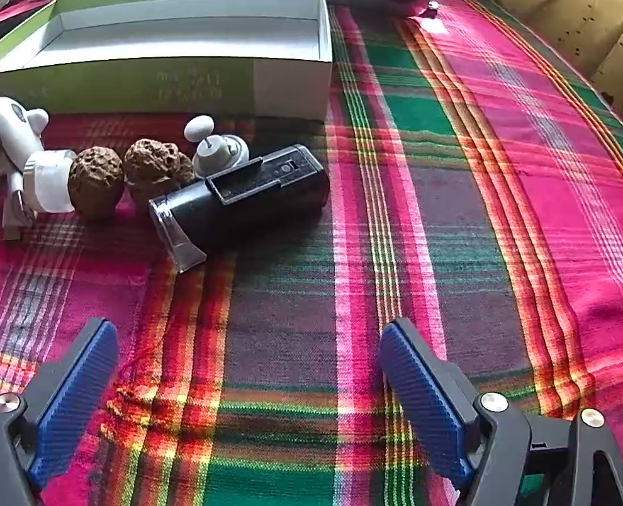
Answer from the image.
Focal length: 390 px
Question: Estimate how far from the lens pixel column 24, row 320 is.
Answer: 4.5 inches

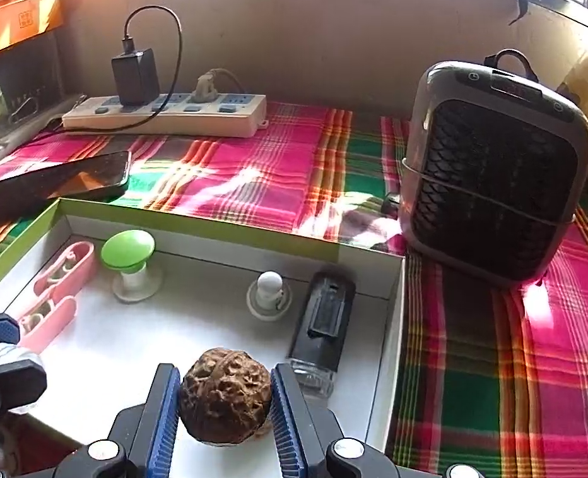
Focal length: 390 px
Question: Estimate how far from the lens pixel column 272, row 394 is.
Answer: 4.2 inches

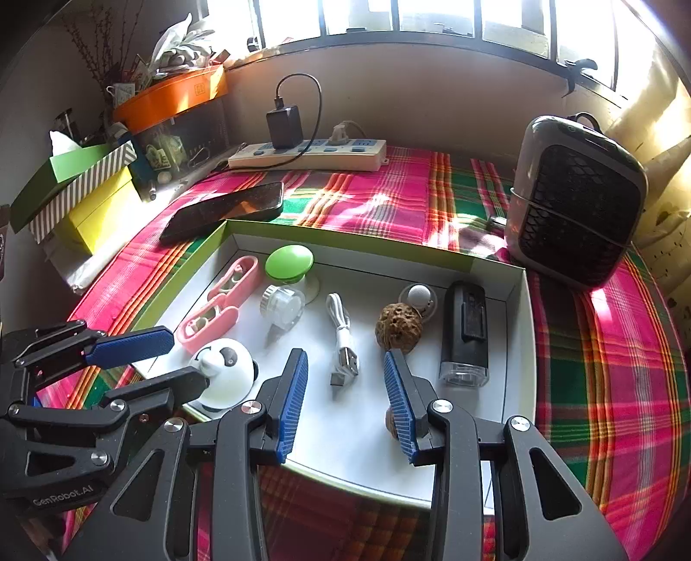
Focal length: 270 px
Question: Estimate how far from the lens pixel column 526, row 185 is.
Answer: 6.0 inches

